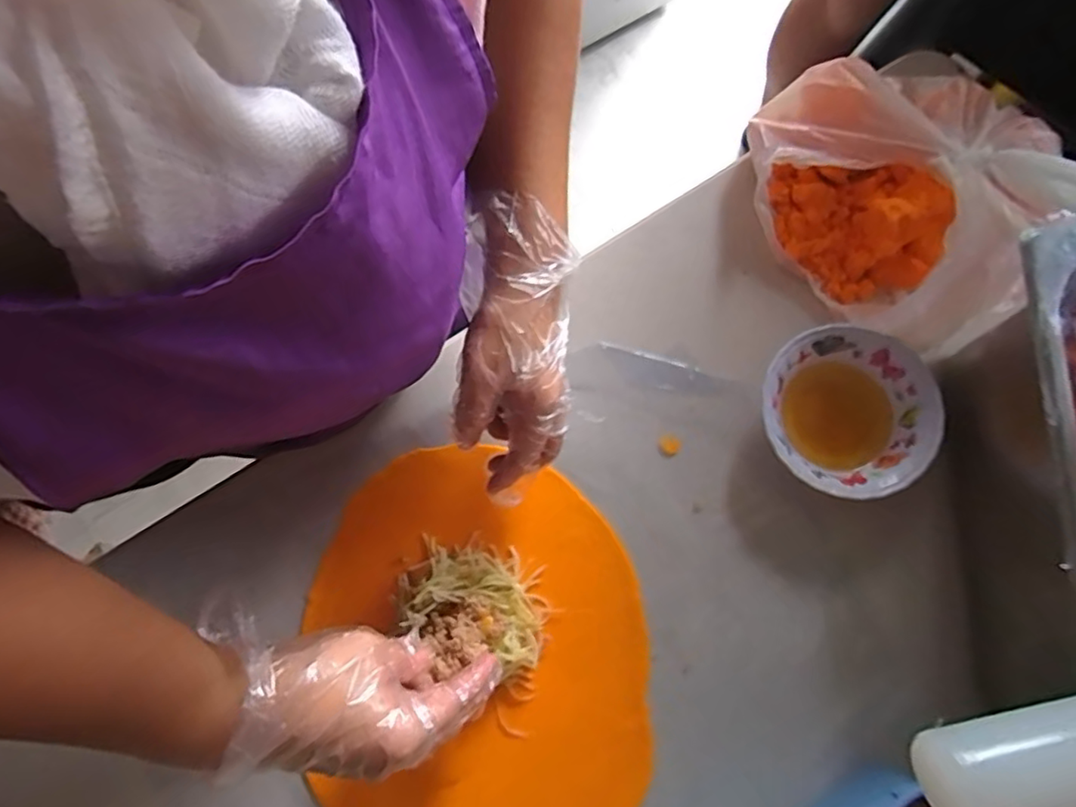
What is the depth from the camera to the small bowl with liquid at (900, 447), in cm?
43.4
